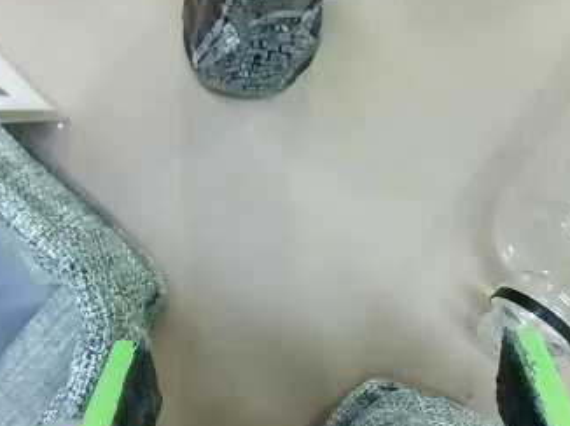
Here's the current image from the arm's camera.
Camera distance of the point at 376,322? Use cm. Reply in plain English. The point at 376,322 sits 25.6 cm from the camera.
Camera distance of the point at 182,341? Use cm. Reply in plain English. The point at 182,341 sits 24.7 cm from the camera.
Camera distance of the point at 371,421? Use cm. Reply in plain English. The point at 371,421 sits 20.8 cm from the camera.
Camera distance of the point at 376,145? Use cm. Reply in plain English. The point at 376,145 sits 26.2 cm from the camera.
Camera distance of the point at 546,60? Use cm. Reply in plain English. The point at 546,60 sits 27.5 cm from the camera.
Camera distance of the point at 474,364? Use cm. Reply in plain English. The point at 474,364 sits 25.9 cm from the camera.
